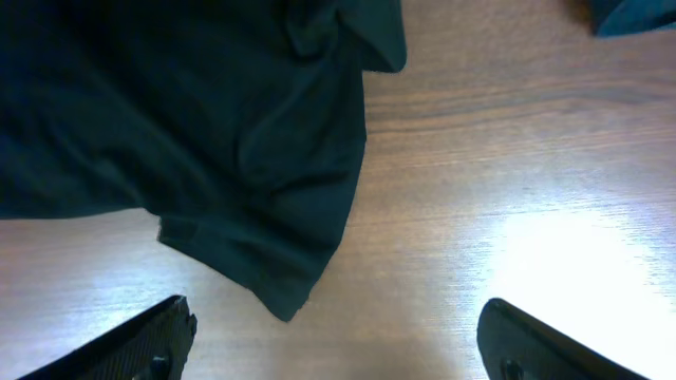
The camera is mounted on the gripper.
Prompt: Compared with panning right, does panning the camera left carry less or more chance of the cloth at column 623, row 16 blocking the middle of the view?
a. less
b. more
Response: a.

Prompt: Before grasping, the arm should get the cloth at column 623, row 16 into the image centre. Should the camera yaw right or left?
a. right
b. left
Response: a.

